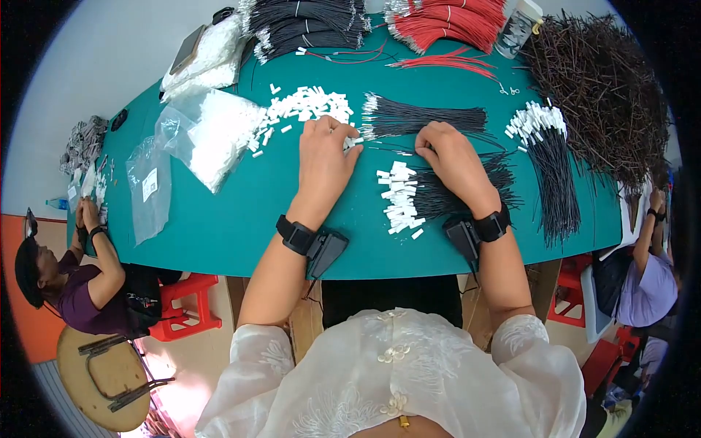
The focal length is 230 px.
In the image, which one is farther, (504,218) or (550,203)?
(550,203)

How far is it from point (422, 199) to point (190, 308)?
62.97 inches

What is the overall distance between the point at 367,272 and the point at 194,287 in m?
1.05

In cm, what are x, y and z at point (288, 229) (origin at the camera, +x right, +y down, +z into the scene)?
(-7.5, 0.8, 28.7)

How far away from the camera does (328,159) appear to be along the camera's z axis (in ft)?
0.92

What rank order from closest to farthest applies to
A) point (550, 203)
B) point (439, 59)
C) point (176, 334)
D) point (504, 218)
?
point (504, 218), point (550, 203), point (439, 59), point (176, 334)

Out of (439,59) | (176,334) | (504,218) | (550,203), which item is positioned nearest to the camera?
(504,218)

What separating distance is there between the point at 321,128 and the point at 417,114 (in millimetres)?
167

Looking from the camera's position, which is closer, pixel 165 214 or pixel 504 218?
pixel 504 218

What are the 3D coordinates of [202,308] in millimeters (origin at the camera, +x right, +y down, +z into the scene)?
(-805, 477, 1012)

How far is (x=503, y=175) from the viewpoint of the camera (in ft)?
1.03

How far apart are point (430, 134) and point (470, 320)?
2.993ft

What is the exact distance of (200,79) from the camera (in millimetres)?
350

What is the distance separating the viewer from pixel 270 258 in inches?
11.77

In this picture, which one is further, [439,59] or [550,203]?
[439,59]

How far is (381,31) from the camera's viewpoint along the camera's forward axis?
1.161ft

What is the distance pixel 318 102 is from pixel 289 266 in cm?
28.0

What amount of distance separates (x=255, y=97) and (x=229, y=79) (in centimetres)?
9.4

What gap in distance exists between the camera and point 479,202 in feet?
0.82

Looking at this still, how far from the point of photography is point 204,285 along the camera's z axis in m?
1.02

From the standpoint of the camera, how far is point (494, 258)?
10.24 inches

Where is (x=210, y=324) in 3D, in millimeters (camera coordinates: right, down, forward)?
(-784, 589, 1043)

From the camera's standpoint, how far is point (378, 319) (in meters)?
0.33
